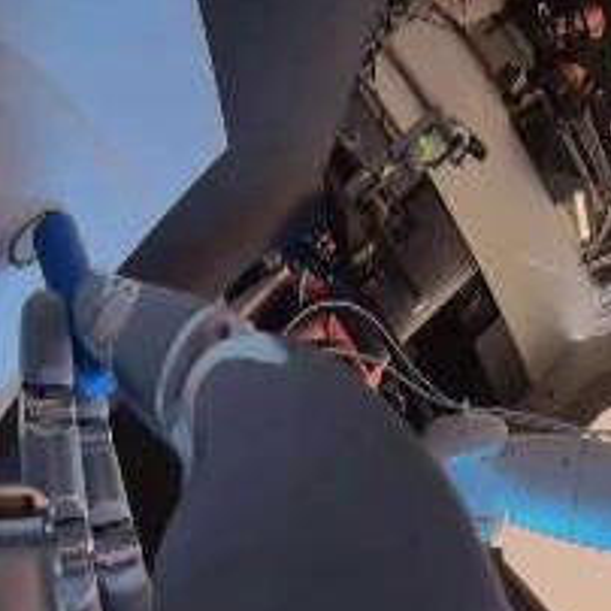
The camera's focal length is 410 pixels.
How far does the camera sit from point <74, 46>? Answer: 9.2 cm
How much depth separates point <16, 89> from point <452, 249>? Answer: 153.9 cm
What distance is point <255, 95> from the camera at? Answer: 21.8 cm
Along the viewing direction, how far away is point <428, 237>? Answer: 160.5 cm
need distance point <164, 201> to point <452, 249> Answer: 155.5 cm
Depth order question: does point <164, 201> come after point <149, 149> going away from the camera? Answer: yep
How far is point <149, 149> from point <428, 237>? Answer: 154.6 cm
